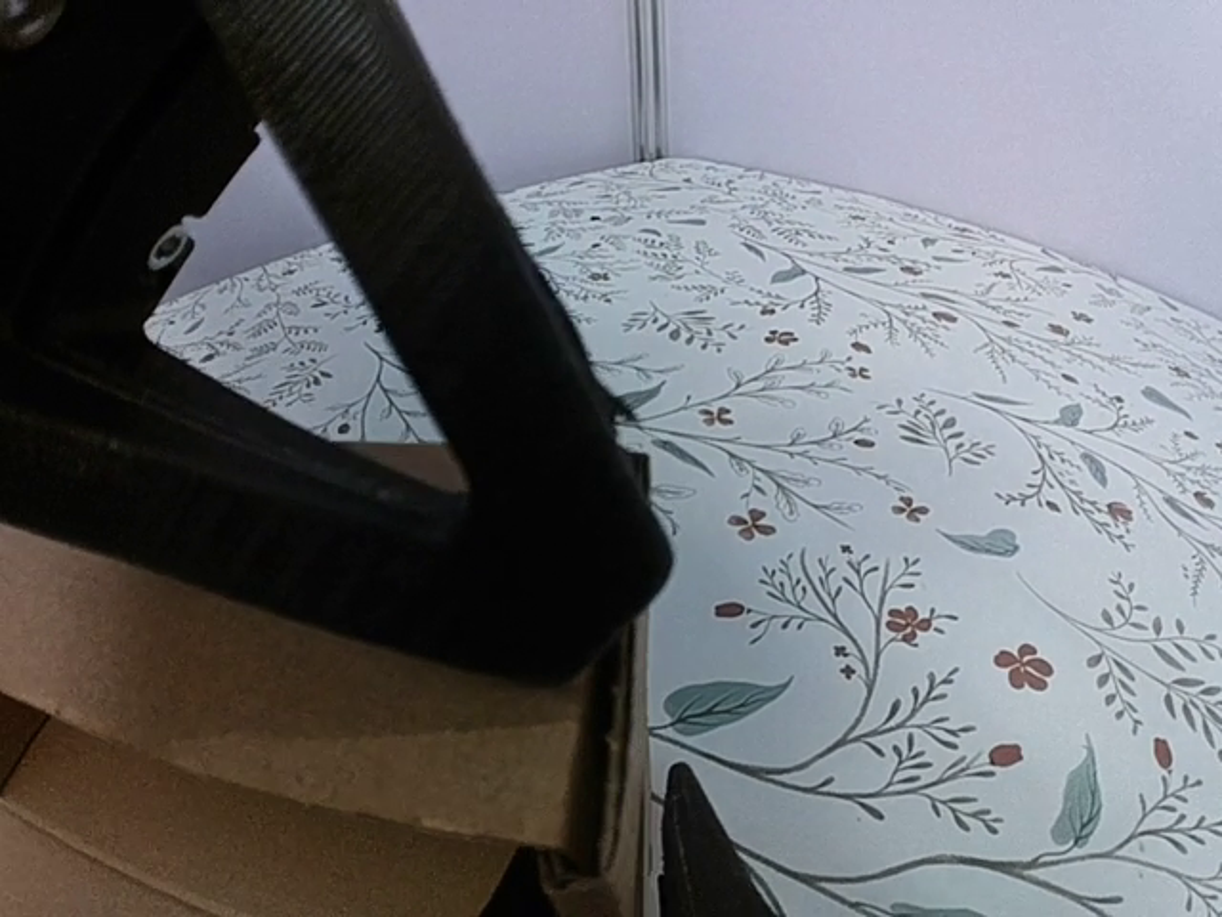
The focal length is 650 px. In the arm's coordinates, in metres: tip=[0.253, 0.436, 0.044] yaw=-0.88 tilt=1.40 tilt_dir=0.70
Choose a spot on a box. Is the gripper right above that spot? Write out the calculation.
Box: at (222, 736)
Going straight down, the gripper lands at: (632, 867)
Error right in the picture ≈ -0.036 m
Error up in the picture ≈ -0.021 m, ignoring height (the point only appears above the landing spot because of the viewpoint)
Picture right, in the arm's axes = (cos(yaw), sin(yaw)) = (cos(-0.88), sin(-0.88)) = (0.637, -0.771)
Picture up, in the arm's axes = (-sin(yaw), cos(yaw)) = (0.771, 0.637)
Move = error right × picture right + error up × picture up = -0.036 × (0.637, -0.771) + (-0.021) × (0.771, 0.637) = (-0.039, 0.014) m
Goal = tip + move = (0.253, 0.436) + (-0.039, 0.014) = (0.214, 0.450) m
Distance to move = √((-0.039)² + 0.014²) = 0.041 m
Lined up (within 0.02 m)? 0.041 ≥ 0.02, so no
